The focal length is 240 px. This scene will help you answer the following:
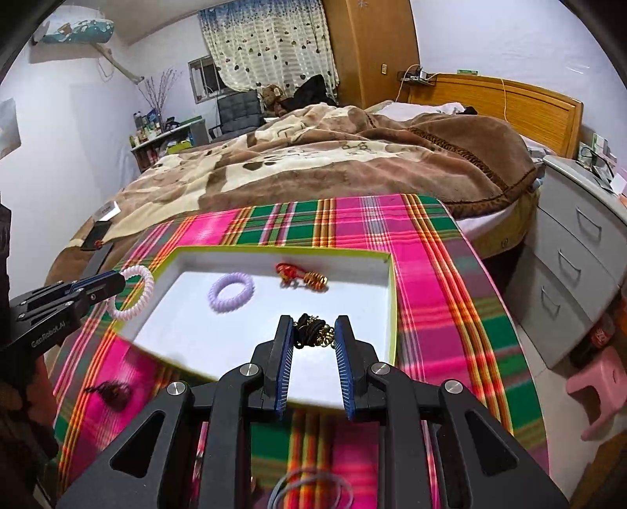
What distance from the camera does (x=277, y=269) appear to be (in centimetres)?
25.9

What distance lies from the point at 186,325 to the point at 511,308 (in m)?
1.001

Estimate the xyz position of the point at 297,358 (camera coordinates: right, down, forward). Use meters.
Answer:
(-0.012, 0.081, 0.192)

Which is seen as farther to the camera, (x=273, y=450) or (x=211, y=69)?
(x=211, y=69)

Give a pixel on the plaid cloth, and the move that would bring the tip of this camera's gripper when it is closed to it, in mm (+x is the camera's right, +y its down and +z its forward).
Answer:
(431, 274), offset (131, -23, 114)

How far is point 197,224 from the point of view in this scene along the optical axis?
0.414 m

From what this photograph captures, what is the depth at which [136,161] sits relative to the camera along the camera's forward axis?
1.845 metres

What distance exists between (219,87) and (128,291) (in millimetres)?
2634

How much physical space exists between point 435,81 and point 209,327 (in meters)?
1.911

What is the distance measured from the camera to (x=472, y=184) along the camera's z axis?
1.726ft

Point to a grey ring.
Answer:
(310,490)

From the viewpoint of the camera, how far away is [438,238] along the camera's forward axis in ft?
0.944

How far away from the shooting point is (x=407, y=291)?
0.232 meters

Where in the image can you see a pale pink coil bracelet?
(133, 309)

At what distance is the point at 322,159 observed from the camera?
73.5 centimetres

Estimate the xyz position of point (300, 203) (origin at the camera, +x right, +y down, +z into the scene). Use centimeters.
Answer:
(-2.0, -10.1, 40.7)

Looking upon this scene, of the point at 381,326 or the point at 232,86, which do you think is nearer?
the point at 381,326

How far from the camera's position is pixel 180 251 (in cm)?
30.2

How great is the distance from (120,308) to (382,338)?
348mm

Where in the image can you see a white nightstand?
(568, 251)

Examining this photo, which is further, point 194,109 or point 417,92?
point 194,109

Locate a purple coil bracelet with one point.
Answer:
(231, 292)
